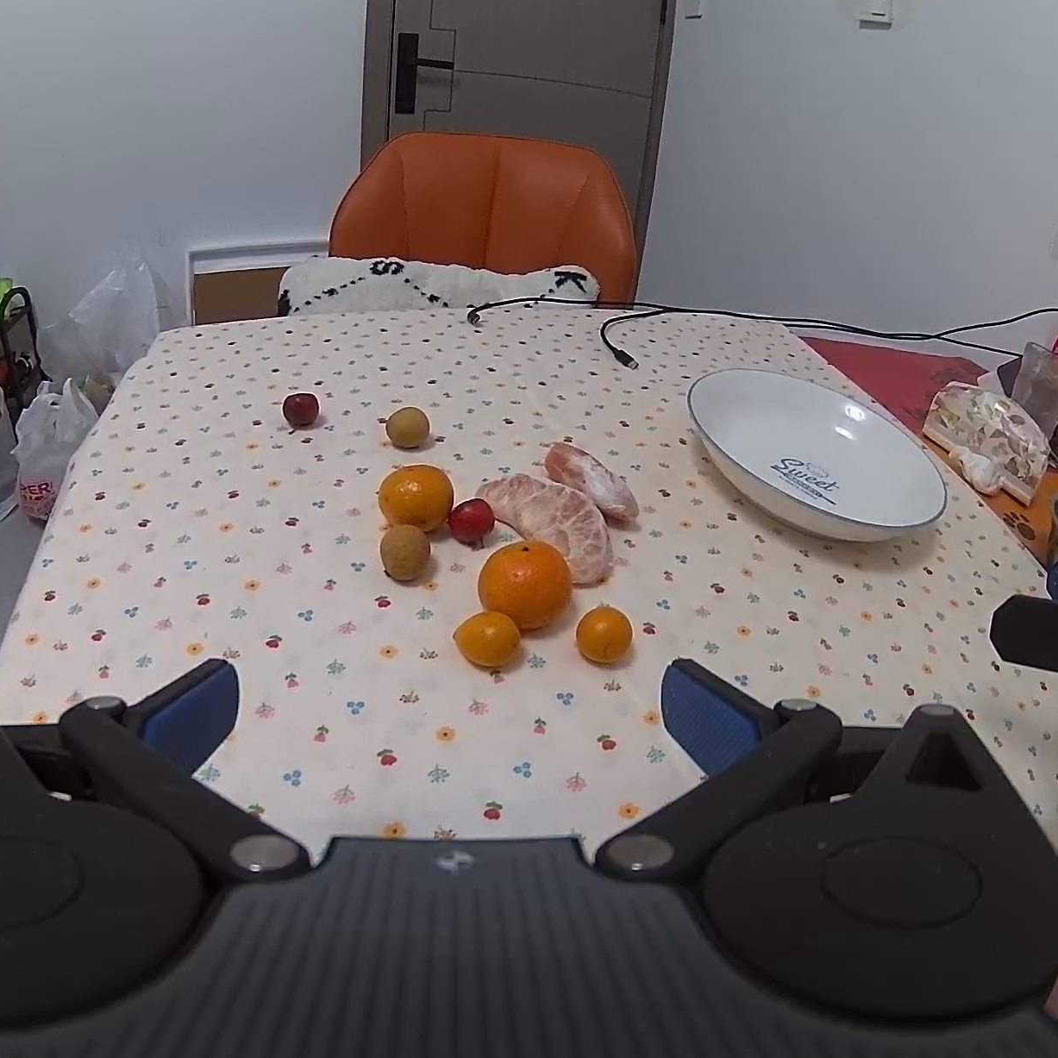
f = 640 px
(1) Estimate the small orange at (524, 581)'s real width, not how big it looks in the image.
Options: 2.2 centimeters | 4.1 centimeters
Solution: 4.1 centimeters
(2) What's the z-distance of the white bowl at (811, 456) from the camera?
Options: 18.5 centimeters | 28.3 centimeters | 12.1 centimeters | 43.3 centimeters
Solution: 43.3 centimeters
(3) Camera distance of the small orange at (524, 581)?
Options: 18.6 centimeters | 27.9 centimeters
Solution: 27.9 centimeters
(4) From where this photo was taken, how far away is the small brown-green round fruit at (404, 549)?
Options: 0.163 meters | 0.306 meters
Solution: 0.306 meters
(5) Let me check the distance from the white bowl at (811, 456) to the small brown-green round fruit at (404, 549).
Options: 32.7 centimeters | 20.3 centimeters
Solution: 32.7 centimeters
